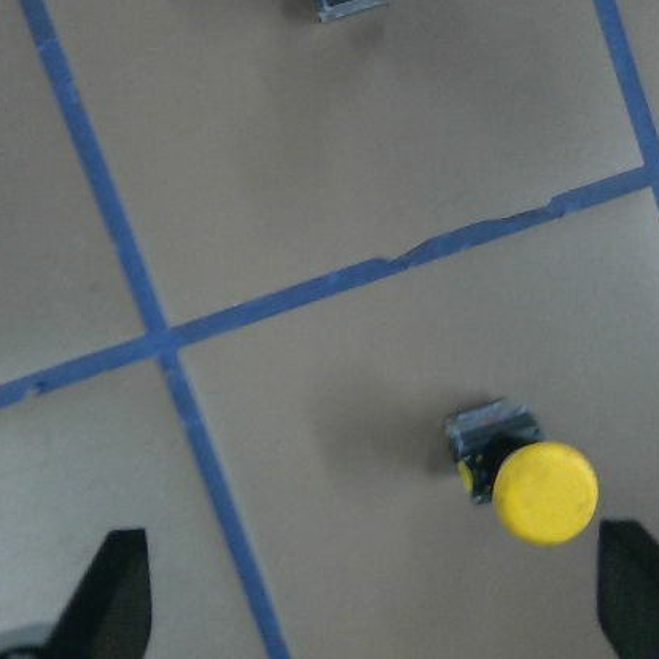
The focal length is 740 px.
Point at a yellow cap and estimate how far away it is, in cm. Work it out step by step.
Position in the image: (545, 483)
Edges: (494, 494), (597, 494)
Span in the image = 597 - 494 = 103 px
True span ~ 3.7 cm
Distance from the camera = focal length * true span / span in the image = 740 * 3.7 / 103 = 26.6 cm
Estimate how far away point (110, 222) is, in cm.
31.5
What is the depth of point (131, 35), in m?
0.31
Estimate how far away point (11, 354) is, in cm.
31.7
